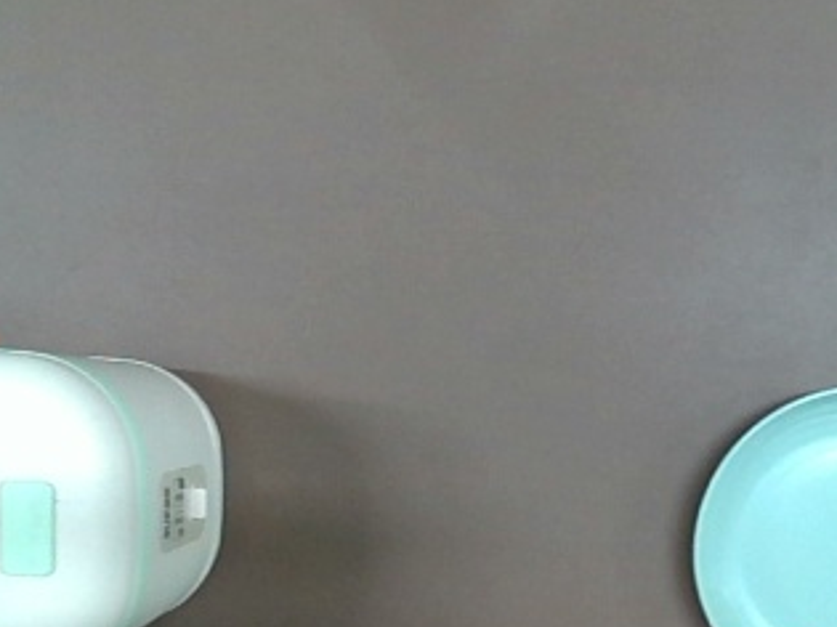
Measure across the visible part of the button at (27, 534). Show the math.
Physical size ~ 4.5 cm
Edges: (27, 479), (27, 575)
Size in the image = 575 - 479 = 96 px
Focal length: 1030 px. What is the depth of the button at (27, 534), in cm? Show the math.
Depth = focal length * physical size / size in the image = 1030 * 4.5 / 96 = 48.3 cm
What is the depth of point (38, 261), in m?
0.65
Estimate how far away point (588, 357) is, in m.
0.64
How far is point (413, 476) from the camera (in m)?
0.65
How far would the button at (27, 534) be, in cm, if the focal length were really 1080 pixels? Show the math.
Depth = focal length * physical size / size in the image = 1080 * 4.5 / 96 = 50.6 cm
